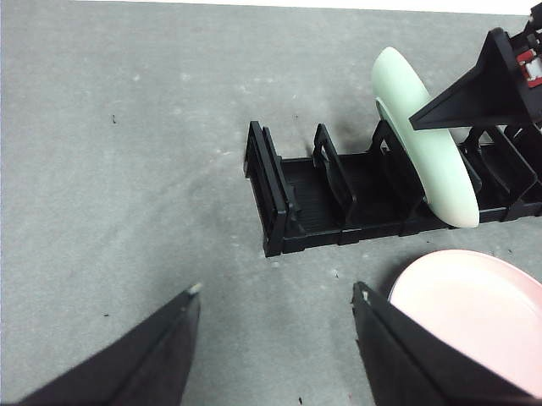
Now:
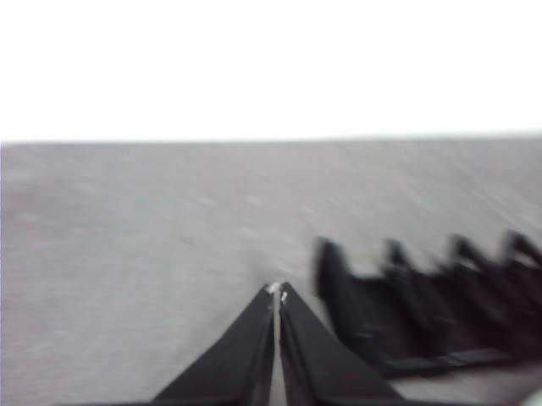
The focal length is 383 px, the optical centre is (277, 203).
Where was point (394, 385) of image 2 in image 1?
[311, 252]
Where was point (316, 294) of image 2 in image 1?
[245, 174]
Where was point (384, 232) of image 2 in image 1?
[316, 112]
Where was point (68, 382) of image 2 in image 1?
[5, 260]
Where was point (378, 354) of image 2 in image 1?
[298, 226]
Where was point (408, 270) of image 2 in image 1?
[330, 152]
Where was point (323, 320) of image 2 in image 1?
[253, 197]
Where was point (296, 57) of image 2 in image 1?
out of view
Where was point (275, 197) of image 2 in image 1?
[207, 72]
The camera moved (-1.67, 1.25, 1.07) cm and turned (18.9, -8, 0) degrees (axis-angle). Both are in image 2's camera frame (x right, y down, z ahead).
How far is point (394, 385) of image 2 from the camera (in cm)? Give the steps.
Match in image 1: (311, 252)
Lens distortion: small
With the camera's turn undone = (311, 252) rotated by (-18.9, 8, 0) degrees = (373, 395)
Disparity in x = 373 - 394 = -21 px
Pixels from centre = 373 - 277 = 96 px
Depth = (focal length * move right - pixels from centre * move ahead) / disparity = (383 * (-1.67) - 96 * 1.07) / (-21) = (-639.61 - 102.72) / (-21) = -742.33 / (-21) = 35.3 cm
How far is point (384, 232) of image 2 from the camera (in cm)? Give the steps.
Match in image 1: (316, 112)
Lens distortion: small
With the camera's turn undone = (316, 112) rotated by (-18.9, 8, 0) degrees = (370, 240)
Disparity in x = 370 - 384 = -14 px
Pixels from centre = 370 - 277 = 93 px
Depth = (focal length * move right - pixels from centre * move ahead) / disparity = (383 * (-1.67) - 93 * 1.07) / (-14) = (-639.61 - 99.51) / (-14) = -739.12 / (-14) = 52.8 cm
